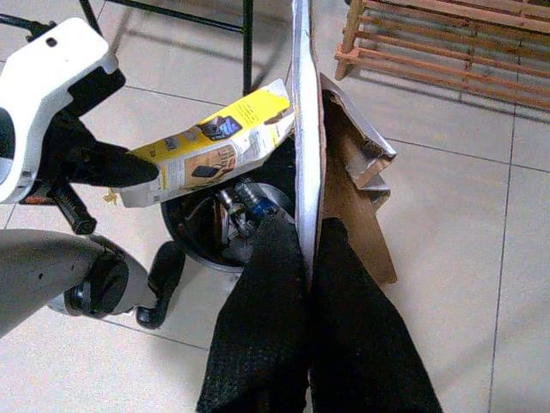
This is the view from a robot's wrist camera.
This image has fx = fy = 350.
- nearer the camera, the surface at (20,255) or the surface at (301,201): surface at (301,201)
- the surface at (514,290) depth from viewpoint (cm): 71.5
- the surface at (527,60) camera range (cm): 79.3
